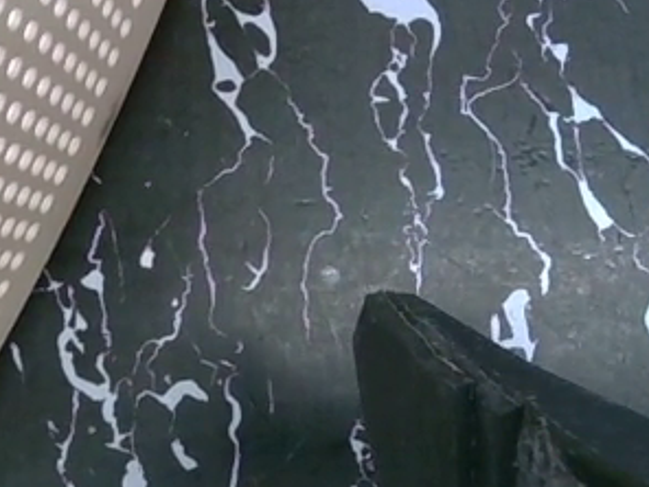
Question: What depth does the camera see the spot at pixel (194, 196) at? Answer in a sentence.
Answer: From the look of it, the spot at pixel (194, 196) is 32.9 centimeters from the camera.

Question: Tell me the distance from the camera to the spot at pixel (77, 452). Tell me briefly.
Answer: The depth of the spot at pixel (77, 452) is 32.5 centimeters.

Question: The spot at pixel (180, 18) from the spot at pixel (194, 196), distance? Answer in a sentence.
Answer: distance from the spot at pixel (180, 18) to the spot at pixel (194, 196) is roughly 6.5 centimeters

Question: How far away does the spot at pixel (104, 161) sit from the point where this was shot? Answer in a sentence.
Answer: The camera's distance to the spot at pixel (104, 161) comes out to 33.4 centimeters.

Question: Can you tell how far the spot at pixel (38, 400) is from the camera? Answer in a sentence.
Answer: The estimated depth of the spot at pixel (38, 400) from the camera is 32.8 centimeters.

Question: how far away is the spot at pixel (180, 18) from the camera in this shot
Answer in a sentence.
Answer: The camera's distance to the spot at pixel (180, 18) comes out to 33.6 centimeters.

